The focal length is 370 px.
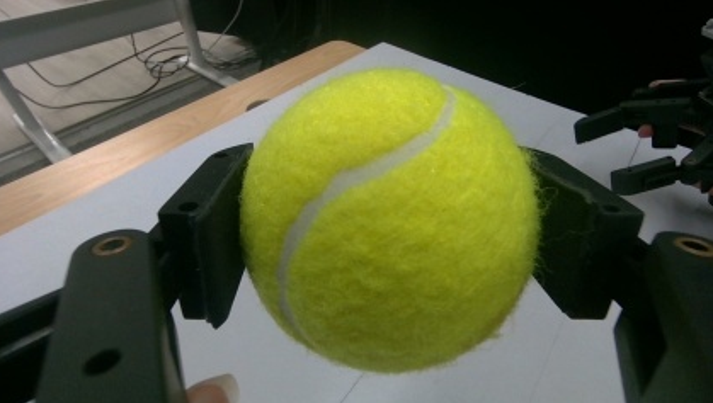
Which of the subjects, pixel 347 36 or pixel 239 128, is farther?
pixel 347 36

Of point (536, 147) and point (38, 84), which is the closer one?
point (536, 147)

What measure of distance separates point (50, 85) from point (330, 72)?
196.8 centimetres

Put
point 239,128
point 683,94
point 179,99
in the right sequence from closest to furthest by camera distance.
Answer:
point 683,94
point 239,128
point 179,99

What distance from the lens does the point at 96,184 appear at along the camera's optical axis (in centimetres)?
38.5

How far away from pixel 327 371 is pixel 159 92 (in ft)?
6.42

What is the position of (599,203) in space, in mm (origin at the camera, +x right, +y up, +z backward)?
(51, 0, -77)

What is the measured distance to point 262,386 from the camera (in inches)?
8.96

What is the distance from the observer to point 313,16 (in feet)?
5.36

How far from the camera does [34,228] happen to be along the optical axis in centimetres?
31.2

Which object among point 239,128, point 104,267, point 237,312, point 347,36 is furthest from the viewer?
point 347,36

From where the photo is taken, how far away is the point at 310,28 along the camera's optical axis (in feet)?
5.33

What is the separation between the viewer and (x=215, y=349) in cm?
24.2

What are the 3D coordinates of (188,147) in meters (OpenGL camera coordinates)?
(-0.183, 0.059, -0.399)

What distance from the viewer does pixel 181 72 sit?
1.97m

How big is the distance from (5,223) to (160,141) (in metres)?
0.16

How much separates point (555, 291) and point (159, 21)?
2.07 meters

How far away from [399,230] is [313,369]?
0.672ft

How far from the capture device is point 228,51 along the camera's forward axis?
2.15 m

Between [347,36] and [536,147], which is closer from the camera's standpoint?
[536,147]

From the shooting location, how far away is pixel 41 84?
1.80 m

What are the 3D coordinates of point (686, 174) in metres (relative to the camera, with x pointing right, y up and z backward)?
(0.244, 0.020, -0.271)

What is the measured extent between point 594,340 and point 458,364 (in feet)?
0.34
